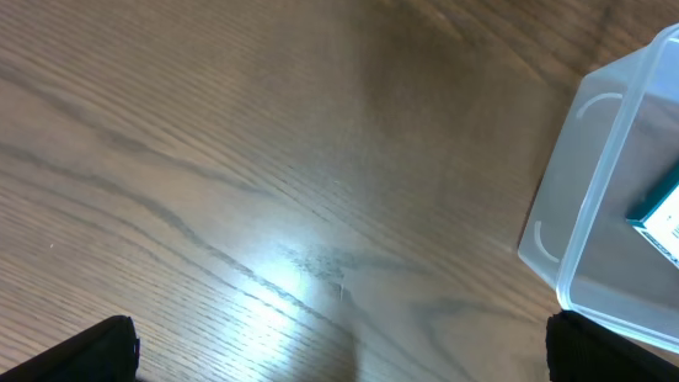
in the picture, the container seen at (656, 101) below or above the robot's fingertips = above
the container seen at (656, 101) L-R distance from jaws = right: 0.246 m
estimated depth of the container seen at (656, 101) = 0.322 m
